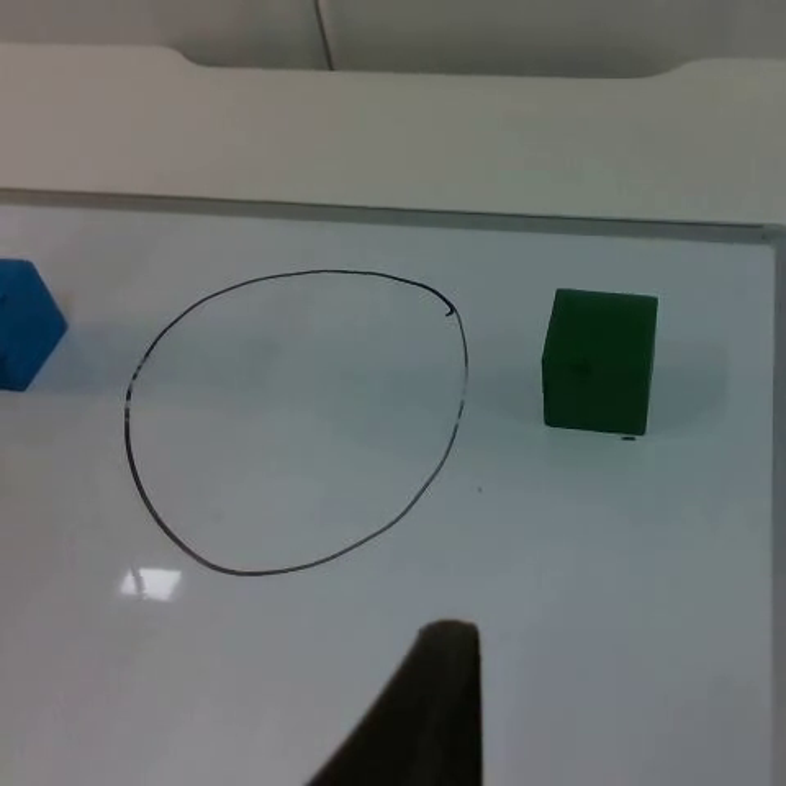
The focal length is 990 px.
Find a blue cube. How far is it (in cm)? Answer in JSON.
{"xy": [30, 318], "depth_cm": 53.7}
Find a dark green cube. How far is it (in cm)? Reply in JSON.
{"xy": [598, 356], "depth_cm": 45.2}
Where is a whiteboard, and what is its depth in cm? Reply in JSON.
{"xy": [619, 569], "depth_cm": 43.6}
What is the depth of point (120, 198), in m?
0.65
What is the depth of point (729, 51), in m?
0.73
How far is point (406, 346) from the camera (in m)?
0.54
